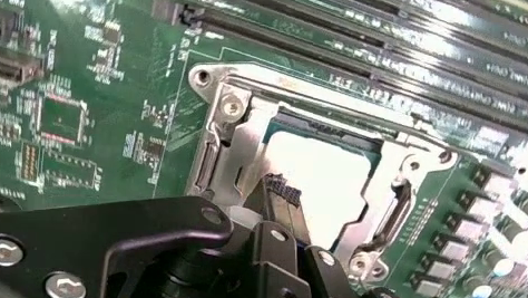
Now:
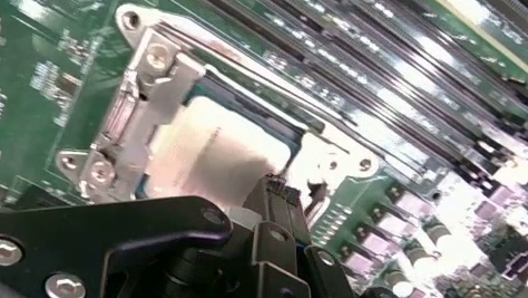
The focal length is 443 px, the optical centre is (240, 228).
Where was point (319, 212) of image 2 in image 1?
[407, 210]
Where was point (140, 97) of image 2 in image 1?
[222, 144]
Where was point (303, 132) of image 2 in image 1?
[381, 141]
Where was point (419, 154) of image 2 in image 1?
[498, 135]
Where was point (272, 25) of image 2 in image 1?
[333, 50]
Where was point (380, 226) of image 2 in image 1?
[470, 211]
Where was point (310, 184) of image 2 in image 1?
[393, 187]
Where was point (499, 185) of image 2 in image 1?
out of view
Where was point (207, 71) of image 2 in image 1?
[280, 108]
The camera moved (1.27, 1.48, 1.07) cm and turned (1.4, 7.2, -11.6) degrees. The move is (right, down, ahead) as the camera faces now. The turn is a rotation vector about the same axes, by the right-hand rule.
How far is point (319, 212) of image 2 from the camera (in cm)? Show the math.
Same point in image 1: (407, 210)
Lens distortion: small
Without the rotation = (407, 210) rotated by (-1.4, -7.2, 11.6) degrees = (345, 248)
Shift in y = 248 − 212 = 36 px
Pixels from centre = 248 − 228 = 20 px
Depth = (focal length × move down − pixels from centre × move ahead) ÷ shift = (443 × 1.48 − 20 × 1.07) ÷ 36 = (655.64 − 21.4) ÷ 36 = 634.24 ÷ 36 = 17.6 cm
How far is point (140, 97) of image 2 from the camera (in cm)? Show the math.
Same point in image 1: (222, 144)
Lens distortion: small
Without the rotation = (222, 144) rotated by (-1.4, -7.2, 11.6) degrees = (183, 147)
Shift in y = 147 − 97 = 50 px
Pixels from centre = 147 − 228 = -81 px
Depth = (focal length × move down − pixels from centre × move ahead) ÷ shift = (443 × 1.48 − (-81) × 1.07) ÷ 50 = (655.64 − (-86.67)) ÷ 50 = 742.31 ÷ 50 = 14.8 cm
